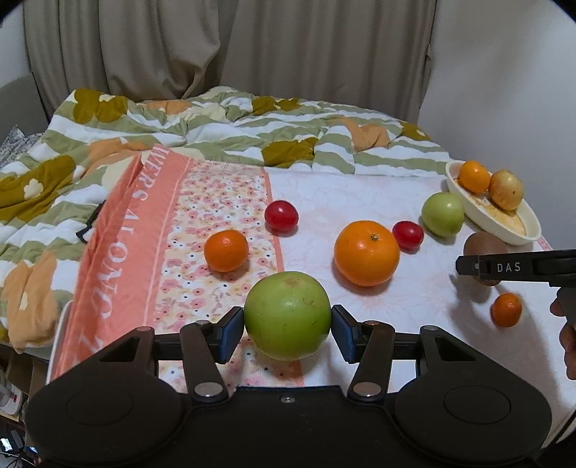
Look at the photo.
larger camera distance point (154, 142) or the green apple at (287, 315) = point (154, 142)
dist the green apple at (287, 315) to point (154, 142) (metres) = 0.81
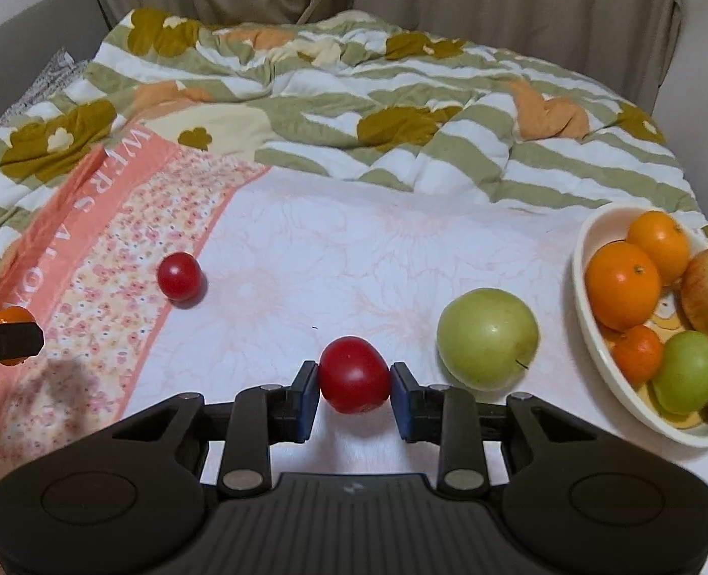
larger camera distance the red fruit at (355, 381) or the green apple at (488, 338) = green apple
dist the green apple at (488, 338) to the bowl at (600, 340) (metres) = 0.07
